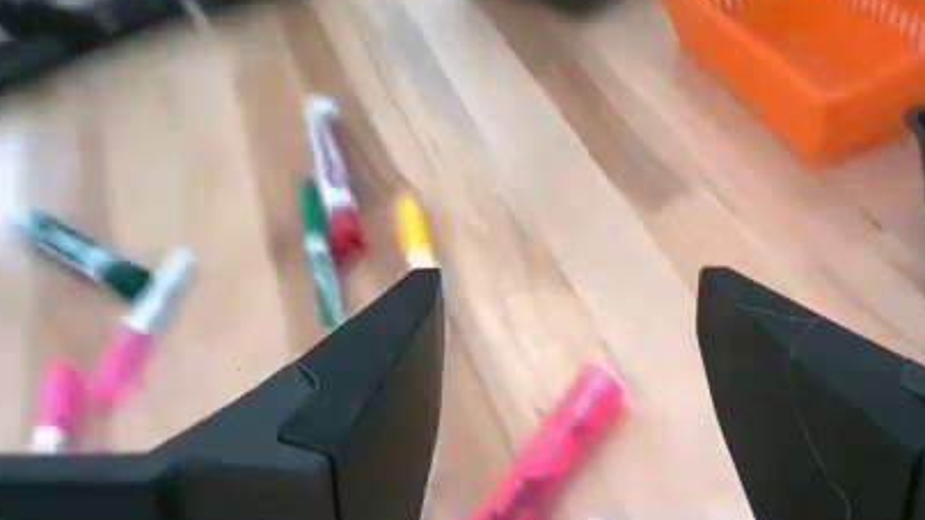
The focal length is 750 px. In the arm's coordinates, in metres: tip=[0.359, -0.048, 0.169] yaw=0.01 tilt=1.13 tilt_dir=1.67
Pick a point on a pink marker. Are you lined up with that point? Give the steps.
Pink marker: at (530, 468)
Where the gripper would land if lowered straight down: below the picture
Gap right in the picture ≈ -0.034 m
Gap up in the picture ≈ 0.046 m
Picture right, in the arm's axes = (cos(yaw), sin(yaw)) = (cos(0.01), sin(0.01)) = (1.000, 0.010)
Picture up, in the arm's axes = (-sin(yaw), cos(yaw)) = (-0.010, 1.000)
Move = gap right × picture right + gap up × picture up = -0.034 × (1.000, 0.010) + 0.046 × (-0.010, 1.000) = (-0.034, 0.046) m
Target = tip + move = (0.359, -0.048) + (-0.034, 0.046) = (0.325, -0.002) m
Distance to move = √((-0.034)² + 0.046²) = 0.057 m
Lined up (within 0.02 m)? 0.057 ≥ 0.02, so no
